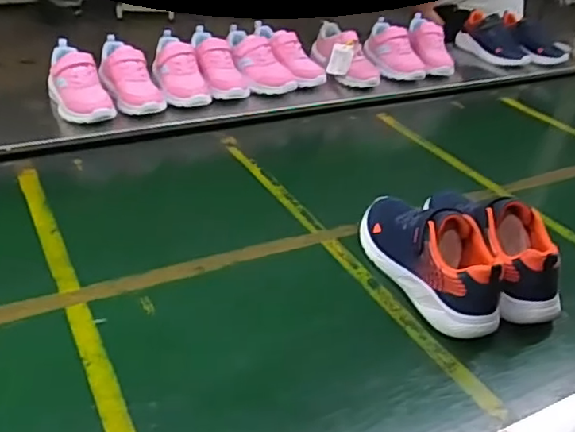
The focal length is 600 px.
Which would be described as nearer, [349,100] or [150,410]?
[150,410]

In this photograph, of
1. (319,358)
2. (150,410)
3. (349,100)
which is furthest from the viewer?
(349,100)

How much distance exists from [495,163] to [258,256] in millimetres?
1374

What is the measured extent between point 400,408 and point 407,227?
24.5cm

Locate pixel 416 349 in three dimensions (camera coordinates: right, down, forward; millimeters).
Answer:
(147, 152, 683)

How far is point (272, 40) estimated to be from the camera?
1.24m

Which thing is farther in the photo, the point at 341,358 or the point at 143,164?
the point at 143,164

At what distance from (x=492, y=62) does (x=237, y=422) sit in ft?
4.07

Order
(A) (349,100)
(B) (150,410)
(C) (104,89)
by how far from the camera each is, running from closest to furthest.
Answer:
(B) (150,410) < (C) (104,89) < (A) (349,100)

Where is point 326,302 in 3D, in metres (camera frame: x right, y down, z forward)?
(0.048, 0.107, 0.745)

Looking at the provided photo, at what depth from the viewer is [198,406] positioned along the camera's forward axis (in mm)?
593

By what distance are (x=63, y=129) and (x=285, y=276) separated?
542mm

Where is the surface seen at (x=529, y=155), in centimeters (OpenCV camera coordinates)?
(74.7, -18.8, 184.8)

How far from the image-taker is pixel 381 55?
136.4 cm

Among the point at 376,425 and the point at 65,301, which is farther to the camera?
the point at 65,301

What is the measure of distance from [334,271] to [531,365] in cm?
26.2

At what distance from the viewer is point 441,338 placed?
2.320 ft

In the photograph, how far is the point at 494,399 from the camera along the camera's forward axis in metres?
0.64

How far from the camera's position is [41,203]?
34.40 inches

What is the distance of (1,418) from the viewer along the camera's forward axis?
557mm

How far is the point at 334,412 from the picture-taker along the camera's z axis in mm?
610

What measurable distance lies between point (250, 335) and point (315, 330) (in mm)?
78

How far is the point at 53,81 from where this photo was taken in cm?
106.8
